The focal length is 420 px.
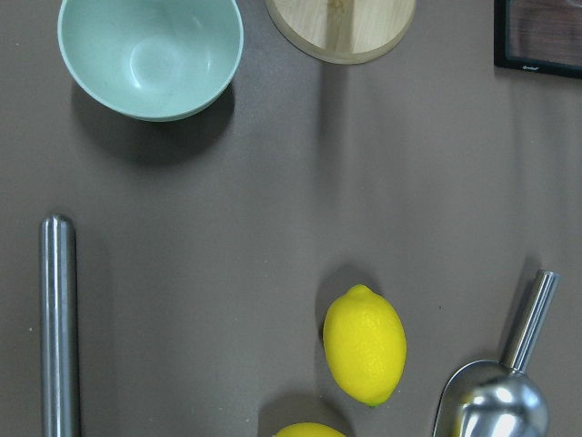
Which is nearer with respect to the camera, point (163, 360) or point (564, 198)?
point (163, 360)

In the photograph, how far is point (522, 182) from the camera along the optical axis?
413mm

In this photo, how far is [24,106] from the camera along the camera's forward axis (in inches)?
13.70

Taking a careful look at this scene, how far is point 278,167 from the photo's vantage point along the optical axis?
0.376m

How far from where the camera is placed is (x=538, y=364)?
0.396m

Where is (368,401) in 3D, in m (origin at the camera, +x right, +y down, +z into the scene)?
(0.058, 0.140, 0.319)

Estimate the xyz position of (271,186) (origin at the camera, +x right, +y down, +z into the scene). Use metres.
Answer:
(-0.018, -0.028, 0.373)

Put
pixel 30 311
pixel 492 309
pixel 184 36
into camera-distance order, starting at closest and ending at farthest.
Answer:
pixel 30 311 < pixel 184 36 < pixel 492 309

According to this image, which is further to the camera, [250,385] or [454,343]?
[454,343]

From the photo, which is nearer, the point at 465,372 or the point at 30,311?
the point at 30,311

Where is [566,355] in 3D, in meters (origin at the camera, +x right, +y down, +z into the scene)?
(0.264, 0.133, 0.401)

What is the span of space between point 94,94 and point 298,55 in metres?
0.183

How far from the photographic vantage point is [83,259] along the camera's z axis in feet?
1.125

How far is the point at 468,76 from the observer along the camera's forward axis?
1.364ft

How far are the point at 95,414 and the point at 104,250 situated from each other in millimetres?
130

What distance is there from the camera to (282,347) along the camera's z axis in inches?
14.19

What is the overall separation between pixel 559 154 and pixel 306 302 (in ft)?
0.975

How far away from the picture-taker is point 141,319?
0.345 meters

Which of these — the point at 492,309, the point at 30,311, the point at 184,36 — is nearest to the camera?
the point at 30,311

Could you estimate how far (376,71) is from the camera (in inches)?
15.78

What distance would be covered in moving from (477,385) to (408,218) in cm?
15.8

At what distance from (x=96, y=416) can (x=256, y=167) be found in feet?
0.789

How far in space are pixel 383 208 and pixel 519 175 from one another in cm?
14.6
